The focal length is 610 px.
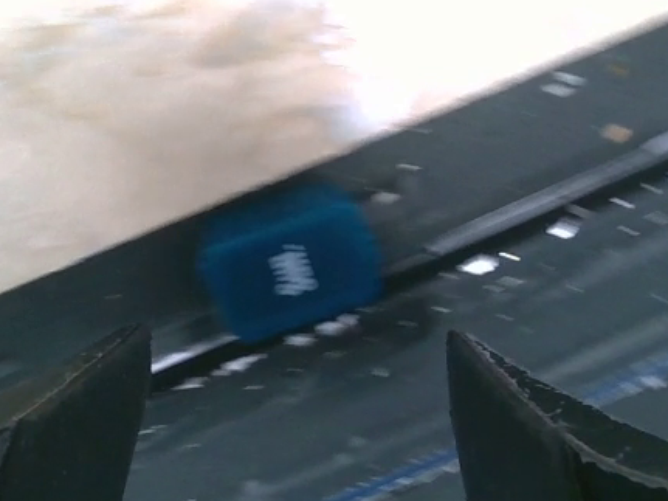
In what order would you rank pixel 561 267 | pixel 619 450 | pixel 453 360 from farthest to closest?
pixel 561 267 > pixel 453 360 > pixel 619 450

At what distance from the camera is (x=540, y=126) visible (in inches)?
5.83

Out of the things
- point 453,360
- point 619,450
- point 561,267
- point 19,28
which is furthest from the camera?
point 561,267

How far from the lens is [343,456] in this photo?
0.580 ft

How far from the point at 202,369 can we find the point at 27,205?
5.9 cm

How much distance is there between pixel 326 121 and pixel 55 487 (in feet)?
0.290

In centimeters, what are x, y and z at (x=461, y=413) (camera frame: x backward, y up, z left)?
(-13.2, -3.5, -2.8)

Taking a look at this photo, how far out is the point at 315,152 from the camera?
0.451 feet

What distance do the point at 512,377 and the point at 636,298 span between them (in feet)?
0.265

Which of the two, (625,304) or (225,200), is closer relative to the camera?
(225,200)

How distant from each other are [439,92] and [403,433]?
9.8cm

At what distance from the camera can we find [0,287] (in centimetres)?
13.7

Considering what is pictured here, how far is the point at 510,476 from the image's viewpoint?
0.324 feet

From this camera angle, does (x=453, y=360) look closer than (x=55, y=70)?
No

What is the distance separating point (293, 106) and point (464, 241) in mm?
59

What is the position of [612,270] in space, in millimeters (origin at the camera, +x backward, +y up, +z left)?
(-166, -5, -76)

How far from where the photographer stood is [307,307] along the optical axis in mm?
151

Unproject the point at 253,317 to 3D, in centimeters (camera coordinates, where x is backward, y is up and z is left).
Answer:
(-14.9, -1.6, 2.0)

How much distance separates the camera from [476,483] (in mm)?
119

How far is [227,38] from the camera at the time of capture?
12.3cm

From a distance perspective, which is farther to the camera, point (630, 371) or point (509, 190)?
point (630, 371)

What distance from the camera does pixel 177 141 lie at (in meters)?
0.130

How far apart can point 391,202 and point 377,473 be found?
8.5 centimetres
